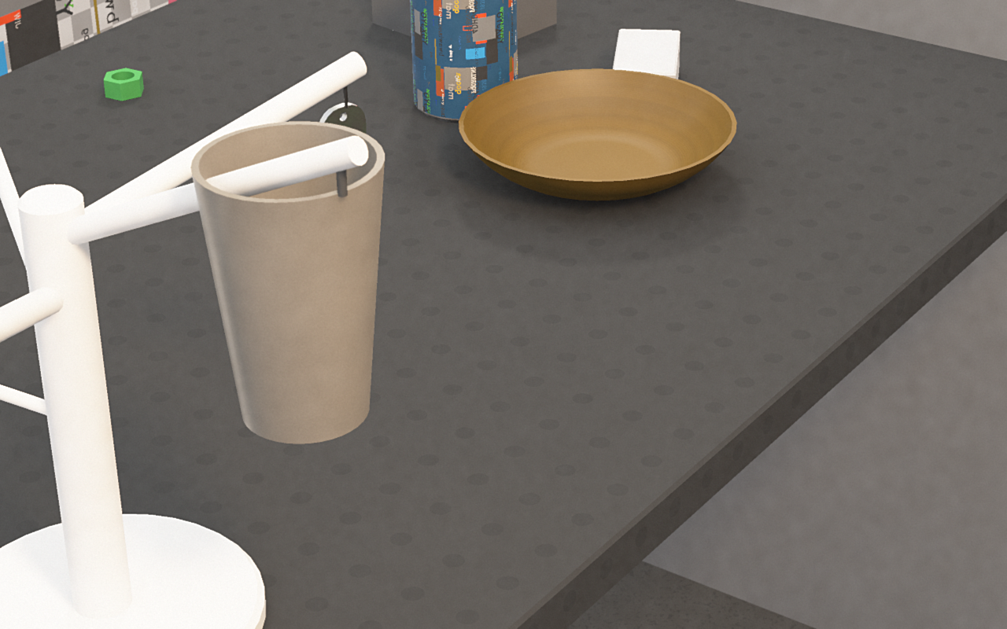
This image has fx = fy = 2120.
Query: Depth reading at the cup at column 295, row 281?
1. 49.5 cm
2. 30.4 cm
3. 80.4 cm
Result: 3
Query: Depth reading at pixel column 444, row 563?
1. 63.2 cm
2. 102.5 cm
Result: 2
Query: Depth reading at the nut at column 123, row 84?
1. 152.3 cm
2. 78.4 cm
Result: 1
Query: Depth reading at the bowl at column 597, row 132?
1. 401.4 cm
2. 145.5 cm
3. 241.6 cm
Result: 2
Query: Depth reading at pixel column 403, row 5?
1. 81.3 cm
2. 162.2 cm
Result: 2
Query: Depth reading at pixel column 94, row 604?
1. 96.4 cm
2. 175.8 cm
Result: 1
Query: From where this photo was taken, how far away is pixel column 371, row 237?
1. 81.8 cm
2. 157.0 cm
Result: 1
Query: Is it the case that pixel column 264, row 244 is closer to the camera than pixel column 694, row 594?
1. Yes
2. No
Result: 1
